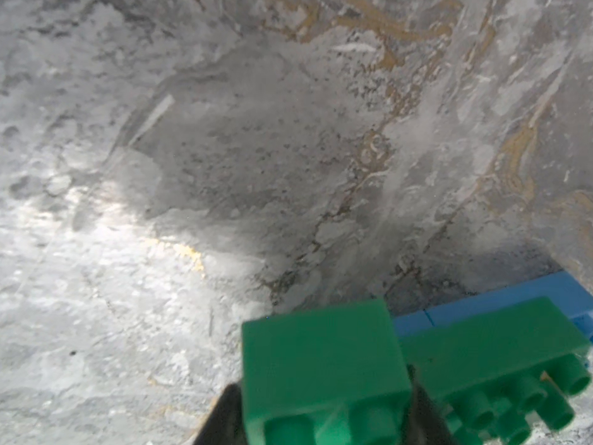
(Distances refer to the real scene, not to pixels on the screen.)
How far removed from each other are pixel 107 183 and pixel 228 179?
2.7cm

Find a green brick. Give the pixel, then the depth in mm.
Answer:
[324,388], 91 mm

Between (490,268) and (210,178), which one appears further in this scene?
(490,268)

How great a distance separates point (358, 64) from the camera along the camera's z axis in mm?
97

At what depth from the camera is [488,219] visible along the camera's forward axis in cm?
13.8

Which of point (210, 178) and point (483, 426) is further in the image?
point (483, 426)

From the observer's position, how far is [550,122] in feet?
0.399

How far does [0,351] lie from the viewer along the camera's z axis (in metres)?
0.117

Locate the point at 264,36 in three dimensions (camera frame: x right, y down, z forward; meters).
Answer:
(-0.007, -0.038, 0.089)

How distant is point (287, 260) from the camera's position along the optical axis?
0.410ft

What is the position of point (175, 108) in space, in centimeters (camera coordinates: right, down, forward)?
(-2.6, -2.4, 9.3)

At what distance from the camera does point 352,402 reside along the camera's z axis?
0.292 feet

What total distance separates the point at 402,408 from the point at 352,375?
0.013 m

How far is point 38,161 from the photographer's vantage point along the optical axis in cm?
9.3

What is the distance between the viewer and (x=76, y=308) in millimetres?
116

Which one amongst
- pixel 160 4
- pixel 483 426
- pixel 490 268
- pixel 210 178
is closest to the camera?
pixel 160 4

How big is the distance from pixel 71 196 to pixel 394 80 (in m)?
0.079

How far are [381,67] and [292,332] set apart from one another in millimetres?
62
